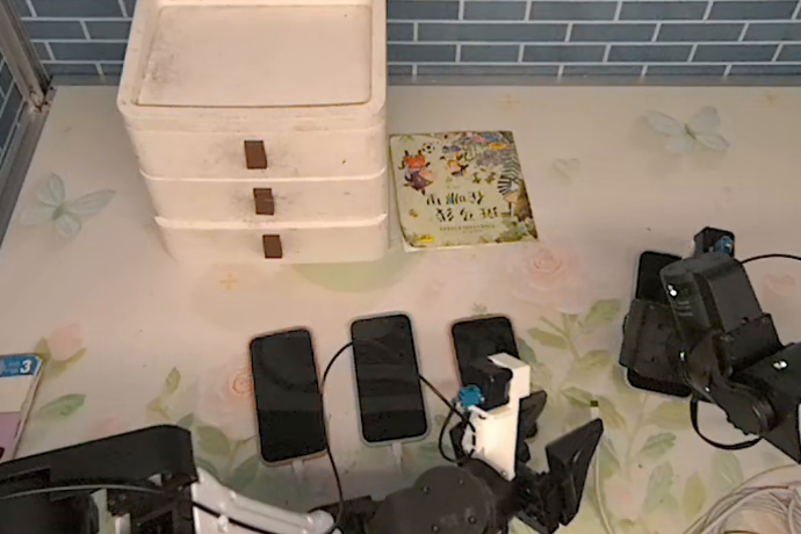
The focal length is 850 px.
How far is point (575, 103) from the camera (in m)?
1.221
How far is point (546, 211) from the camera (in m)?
1.107
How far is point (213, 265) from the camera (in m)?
1.023
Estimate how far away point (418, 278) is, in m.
1.031
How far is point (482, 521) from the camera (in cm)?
59.1
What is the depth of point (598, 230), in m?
1.077
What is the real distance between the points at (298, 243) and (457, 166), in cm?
24.9
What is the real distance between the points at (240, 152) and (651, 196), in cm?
54.5
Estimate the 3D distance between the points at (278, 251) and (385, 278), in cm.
13.3
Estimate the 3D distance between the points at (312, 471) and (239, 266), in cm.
26.3
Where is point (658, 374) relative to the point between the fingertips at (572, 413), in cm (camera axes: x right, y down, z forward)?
8.6, -2.6, 3.4
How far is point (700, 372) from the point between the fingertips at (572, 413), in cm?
12.1
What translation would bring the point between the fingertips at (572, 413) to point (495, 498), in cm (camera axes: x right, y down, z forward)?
-7.8, 4.1, -8.5
